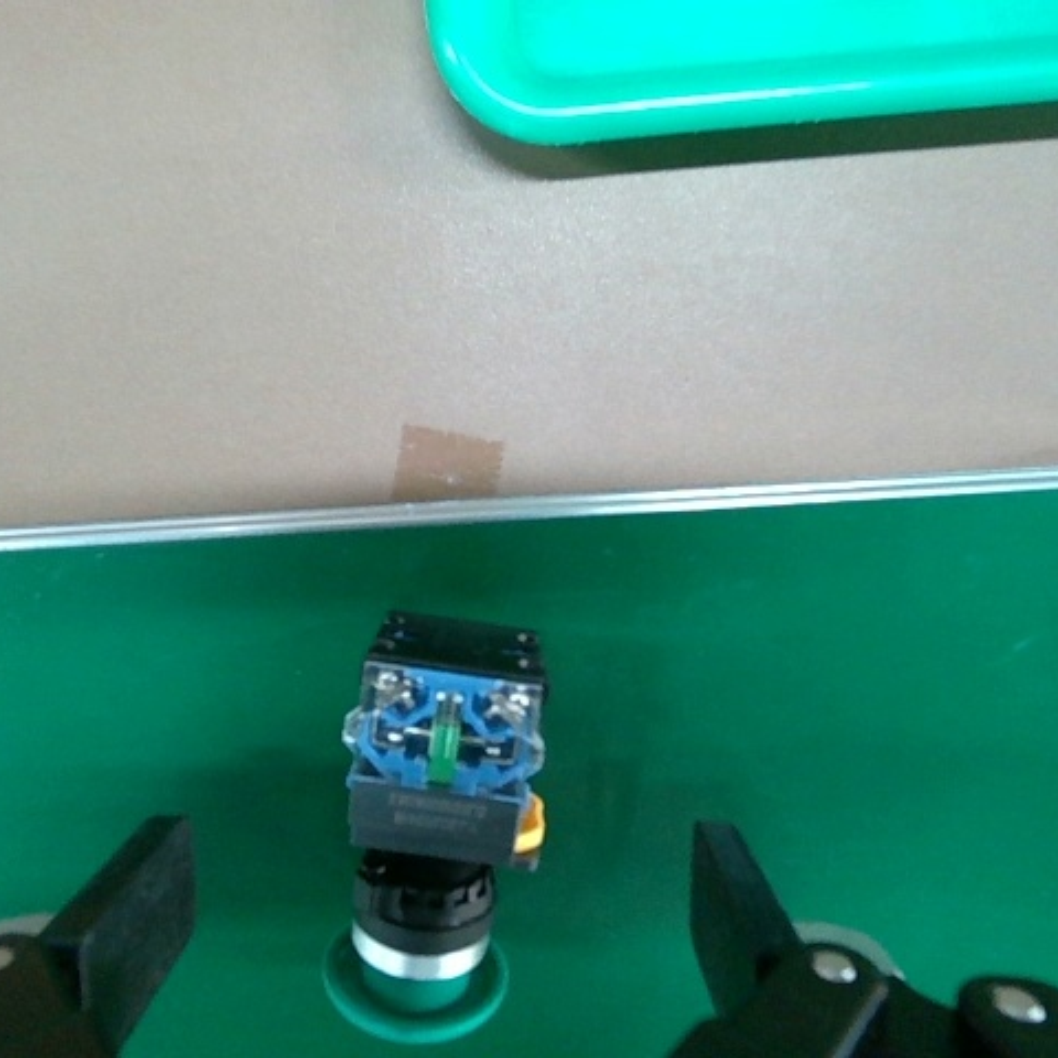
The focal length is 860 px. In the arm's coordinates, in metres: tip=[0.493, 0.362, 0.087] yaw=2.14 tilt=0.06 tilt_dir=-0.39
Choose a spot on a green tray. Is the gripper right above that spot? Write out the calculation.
Green tray: at (547, 71)
Spot straight below the gripper: (449, 843)
Gap right in the image ≈ 0.020 m
Gap up in the image ≈ 0.169 m
Image right, in the arm's axes = (cos(yaw), sin(yaw)) = (cos(2.14), sin(2.14)) = (-0.539, 0.842)
Image up, in the arm's axes = (-sin(yaw), cos(yaw)) = (-0.842, -0.539)
Move = gap right × image right + gap up × image up = 0.020 × (-0.539, 0.842) + 0.169 × (-0.842, -0.539) = (-0.153, -0.074) m
Goal = tip + move = (0.493, 0.362) + (-0.153, -0.074) = (0.340, 0.288) m
Length of the move = √((-0.153)² + (-0.074)²) = 0.170 m
Lined up (within 0.02 m)? 0.170 ≥ 0.02, so no
